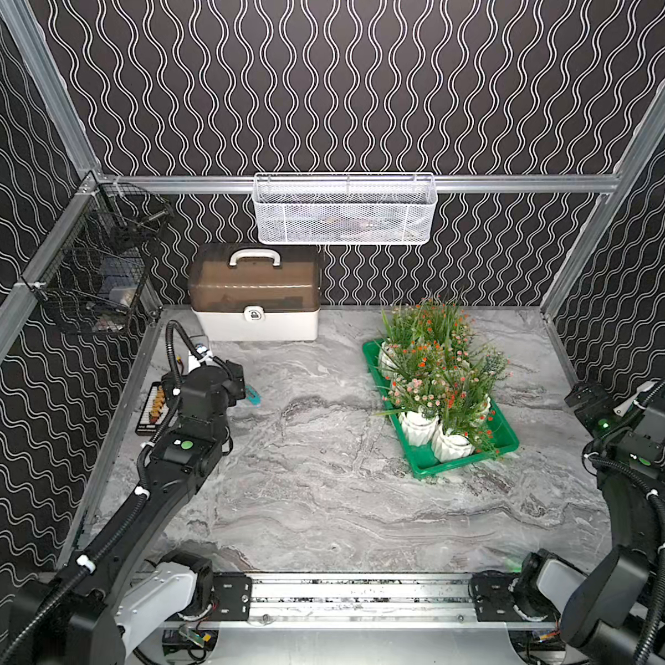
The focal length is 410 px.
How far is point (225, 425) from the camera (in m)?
0.642
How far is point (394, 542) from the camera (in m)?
0.823
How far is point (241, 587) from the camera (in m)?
0.770
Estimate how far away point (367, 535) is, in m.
0.833
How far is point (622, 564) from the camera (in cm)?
42.2
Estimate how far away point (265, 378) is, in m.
1.067
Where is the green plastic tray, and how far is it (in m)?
(500, 432), 0.904 m
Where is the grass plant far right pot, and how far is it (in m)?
(462, 427), 0.882 m
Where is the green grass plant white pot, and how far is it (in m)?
(403, 331), 1.005 m
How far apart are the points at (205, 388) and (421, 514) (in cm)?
53.8
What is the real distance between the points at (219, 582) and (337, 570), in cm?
22.2
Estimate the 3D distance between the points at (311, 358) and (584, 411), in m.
0.636
